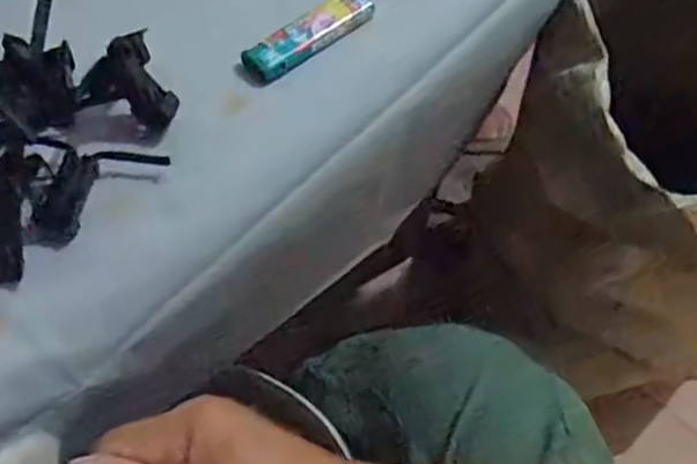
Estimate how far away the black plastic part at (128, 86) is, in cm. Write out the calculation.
Opposite edges: (145, 30), (145, 131)
Actual size ≈ 5.1 cm
Size in the image = 131 - 30 = 101 px
Focal length ≈ 730 px
Depth = focal length × actual size / size in the image = 730 × 5.1 / 101 = 36.9 cm
